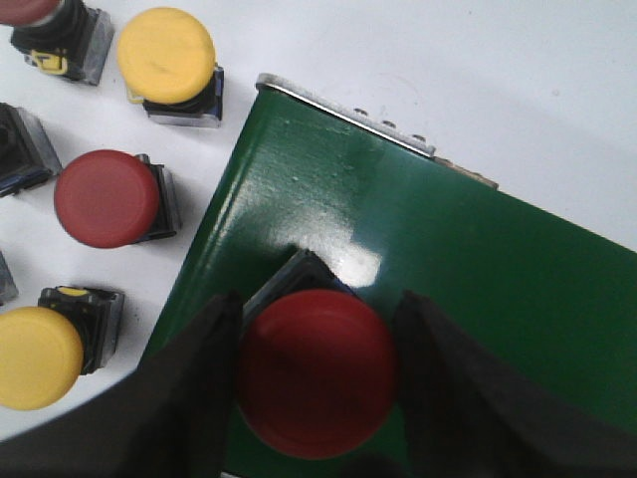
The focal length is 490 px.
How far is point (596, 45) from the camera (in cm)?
29.8
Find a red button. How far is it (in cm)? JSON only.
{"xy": [106, 191], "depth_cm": 18.8}
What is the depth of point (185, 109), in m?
0.231
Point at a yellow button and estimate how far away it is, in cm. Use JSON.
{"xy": [166, 59], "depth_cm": 19.3}
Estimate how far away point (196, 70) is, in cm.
19.4
